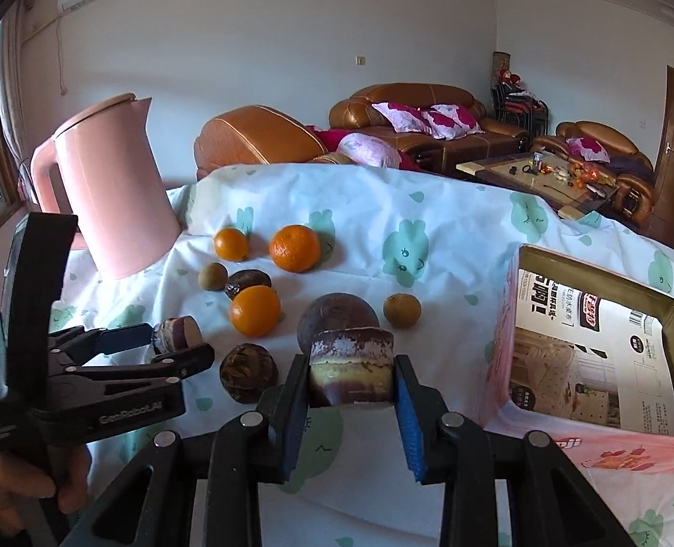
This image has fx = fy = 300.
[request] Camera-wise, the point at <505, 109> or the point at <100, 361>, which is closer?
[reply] the point at <100, 361>
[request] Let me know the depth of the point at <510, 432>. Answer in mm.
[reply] 110 millimeters
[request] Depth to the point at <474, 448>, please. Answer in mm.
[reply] 59 millimeters
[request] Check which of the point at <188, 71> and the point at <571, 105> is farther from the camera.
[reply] the point at <571, 105>
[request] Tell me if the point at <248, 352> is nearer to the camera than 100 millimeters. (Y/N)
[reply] N
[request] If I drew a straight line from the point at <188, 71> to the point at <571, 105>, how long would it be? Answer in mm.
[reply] 4315 millimeters
